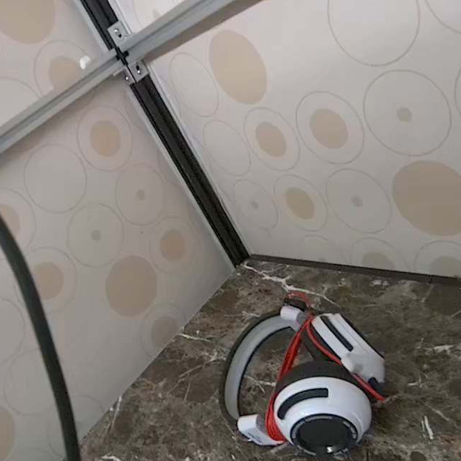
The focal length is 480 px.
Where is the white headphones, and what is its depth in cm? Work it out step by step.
Location: (318, 413)
Endpoints: (271, 445), (337, 314)
Apparent size = √((337 - 271)² + (445 - 314)²) = 147 px
Real size ≈ 15.3 cm
Distance from the camera = focal length · real size / apparent size = 480 · 15.3 / 147 = 50.0 cm
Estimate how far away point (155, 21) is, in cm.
70.2
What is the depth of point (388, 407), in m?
0.524
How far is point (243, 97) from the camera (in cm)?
72.4
